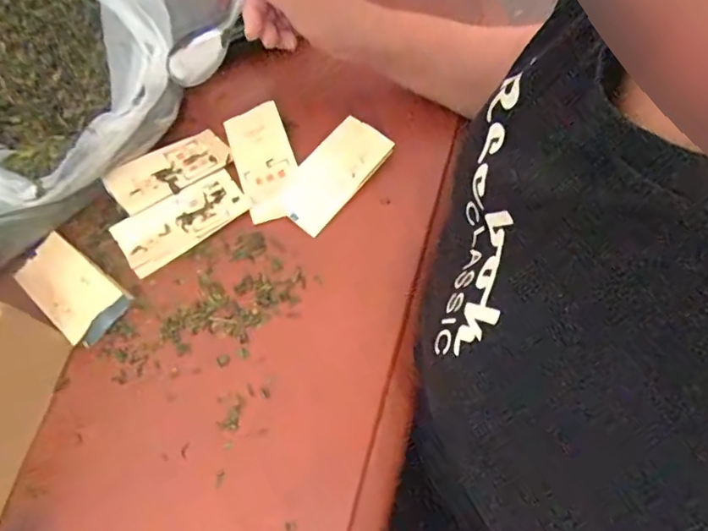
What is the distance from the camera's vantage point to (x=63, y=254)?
0.43 m

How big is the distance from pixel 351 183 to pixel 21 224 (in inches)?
10.65

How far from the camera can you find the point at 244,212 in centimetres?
44.5

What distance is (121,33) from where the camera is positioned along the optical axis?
45.1 cm

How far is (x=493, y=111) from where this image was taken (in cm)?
32.2

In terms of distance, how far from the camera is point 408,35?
0.44 m

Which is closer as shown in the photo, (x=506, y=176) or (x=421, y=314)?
(x=506, y=176)

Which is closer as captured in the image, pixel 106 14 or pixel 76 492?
pixel 76 492

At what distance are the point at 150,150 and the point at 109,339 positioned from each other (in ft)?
0.56

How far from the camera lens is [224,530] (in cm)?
34.6

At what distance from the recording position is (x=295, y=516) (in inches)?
13.90

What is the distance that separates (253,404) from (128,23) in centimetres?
33.9

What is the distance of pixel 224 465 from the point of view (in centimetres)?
36.2

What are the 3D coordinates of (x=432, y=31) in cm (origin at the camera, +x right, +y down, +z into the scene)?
(6.7, -20.0, 44.8)

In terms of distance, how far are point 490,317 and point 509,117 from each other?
0.12 meters

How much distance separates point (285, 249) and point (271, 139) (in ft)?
0.34

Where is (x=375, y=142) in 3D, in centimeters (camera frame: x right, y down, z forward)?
(1.9, -10.7, 45.7)

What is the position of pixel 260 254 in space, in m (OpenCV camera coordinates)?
(-0.077, -0.009, 0.431)

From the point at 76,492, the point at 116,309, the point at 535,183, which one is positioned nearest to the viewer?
the point at 535,183

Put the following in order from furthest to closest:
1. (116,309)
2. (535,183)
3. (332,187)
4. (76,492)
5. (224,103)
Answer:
(224,103) > (332,187) > (116,309) > (76,492) > (535,183)

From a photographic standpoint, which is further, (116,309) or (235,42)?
(235,42)

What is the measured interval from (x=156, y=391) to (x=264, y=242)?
142 mm

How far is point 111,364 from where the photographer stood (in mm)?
395
